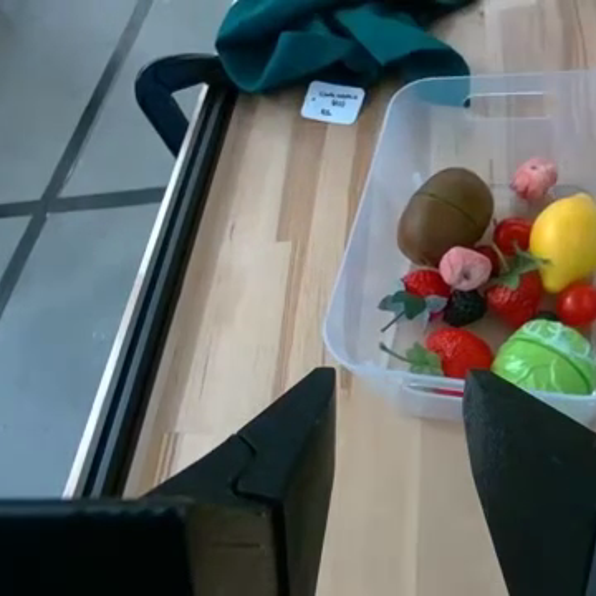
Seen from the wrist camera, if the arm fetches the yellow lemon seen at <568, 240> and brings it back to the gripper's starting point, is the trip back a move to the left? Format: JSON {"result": "yes"}
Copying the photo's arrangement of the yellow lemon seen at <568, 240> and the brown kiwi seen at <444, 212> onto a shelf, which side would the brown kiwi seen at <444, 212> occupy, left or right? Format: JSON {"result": "left"}
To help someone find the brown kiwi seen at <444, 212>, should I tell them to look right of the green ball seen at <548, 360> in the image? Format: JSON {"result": "no"}
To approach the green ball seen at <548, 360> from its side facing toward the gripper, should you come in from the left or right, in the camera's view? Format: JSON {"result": "left"}
